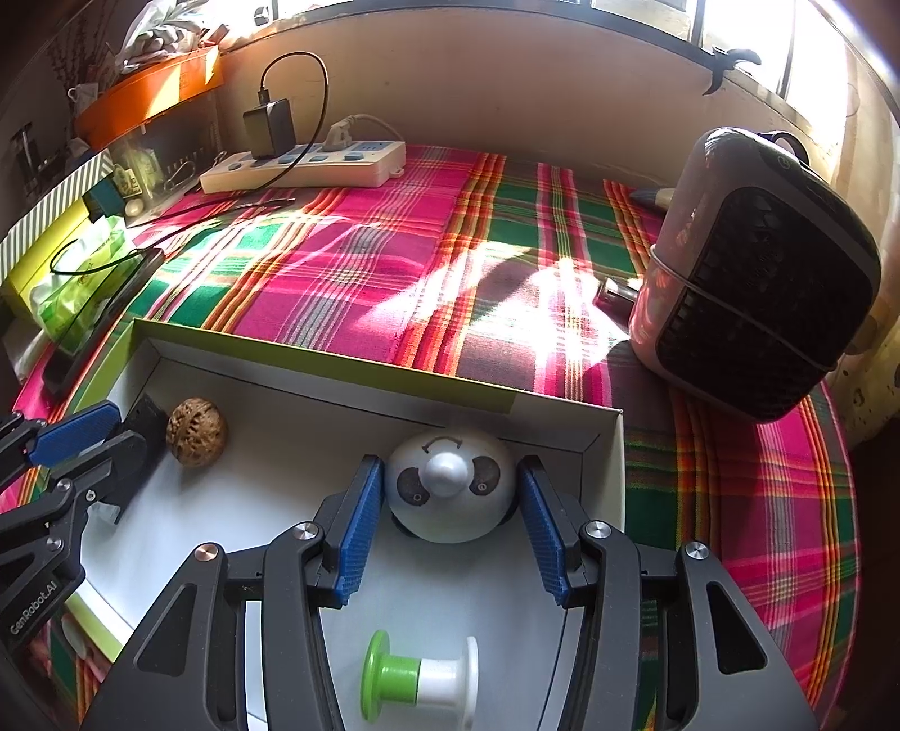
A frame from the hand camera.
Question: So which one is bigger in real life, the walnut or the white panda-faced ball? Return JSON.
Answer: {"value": "white panda-faced ball"}

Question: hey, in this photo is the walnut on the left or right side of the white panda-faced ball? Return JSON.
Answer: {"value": "left"}

